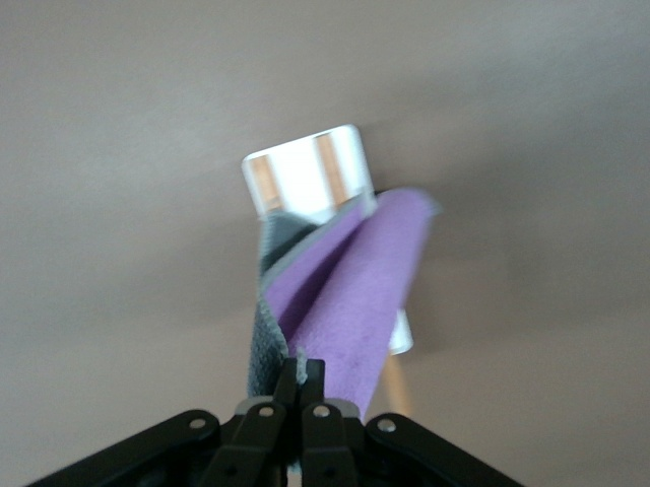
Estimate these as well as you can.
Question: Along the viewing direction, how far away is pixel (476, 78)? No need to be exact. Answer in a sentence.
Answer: Along the camera's viewing axis, pixel (476, 78) is 14 inches out.

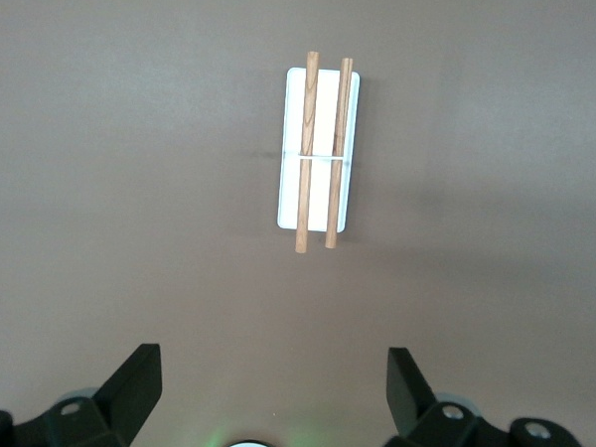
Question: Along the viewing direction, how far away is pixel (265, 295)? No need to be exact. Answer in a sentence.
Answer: Along the camera's viewing axis, pixel (265, 295) is 26 inches out.

